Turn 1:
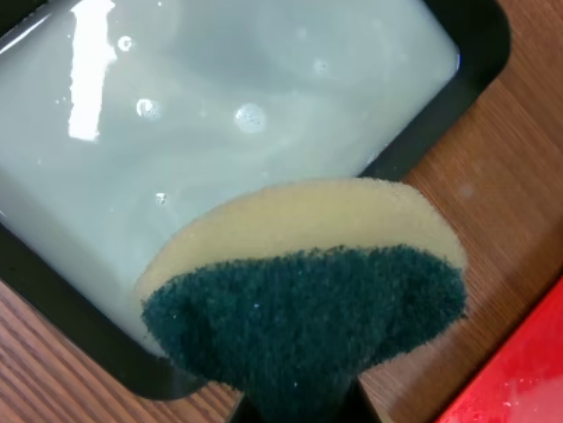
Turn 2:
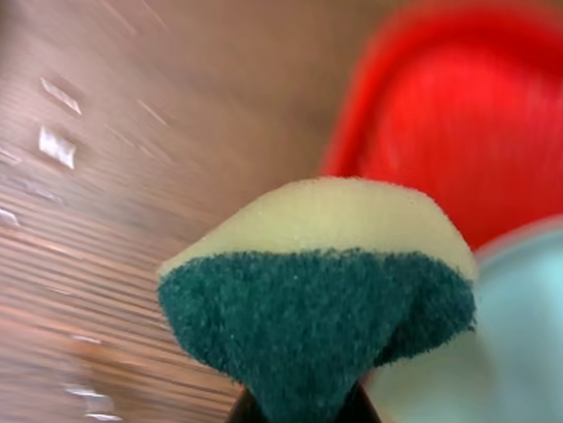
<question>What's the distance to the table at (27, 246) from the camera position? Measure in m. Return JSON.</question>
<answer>{"value_m": 0.155}</answer>
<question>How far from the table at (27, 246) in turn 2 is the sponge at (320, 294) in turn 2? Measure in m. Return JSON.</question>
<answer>{"value_m": 0.128}</answer>
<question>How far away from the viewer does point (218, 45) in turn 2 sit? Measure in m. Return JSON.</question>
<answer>{"value_m": 0.167}</answer>
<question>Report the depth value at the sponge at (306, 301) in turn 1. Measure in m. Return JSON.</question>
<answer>{"value_m": 0.066}</answer>
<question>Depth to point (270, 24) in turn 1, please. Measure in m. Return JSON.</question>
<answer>{"value_m": 0.252}</answer>
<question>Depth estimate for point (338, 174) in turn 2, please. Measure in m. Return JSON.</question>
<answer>{"value_m": 0.163}</answer>
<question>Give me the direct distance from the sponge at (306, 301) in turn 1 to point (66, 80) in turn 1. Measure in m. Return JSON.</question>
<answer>{"value_m": 0.211}</answer>
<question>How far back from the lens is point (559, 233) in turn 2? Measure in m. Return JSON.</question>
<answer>{"value_m": 0.166}</answer>
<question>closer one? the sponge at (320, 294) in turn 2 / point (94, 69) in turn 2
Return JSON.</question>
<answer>{"value": "sponge at (320, 294) in turn 2"}</answer>
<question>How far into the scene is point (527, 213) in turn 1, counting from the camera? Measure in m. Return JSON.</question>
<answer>{"value_m": 0.295}</answer>
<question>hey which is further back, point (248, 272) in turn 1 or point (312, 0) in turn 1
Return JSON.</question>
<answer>{"value": "point (312, 0) in turn 1"}</answer>
